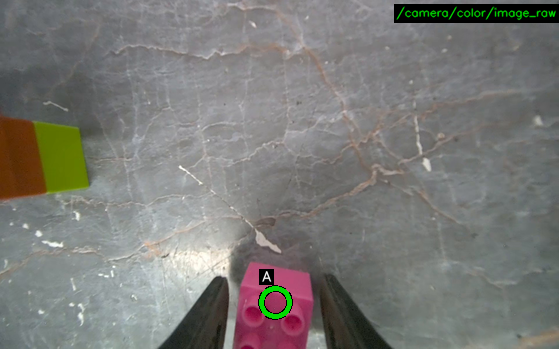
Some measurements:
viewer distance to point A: 0.083 meters
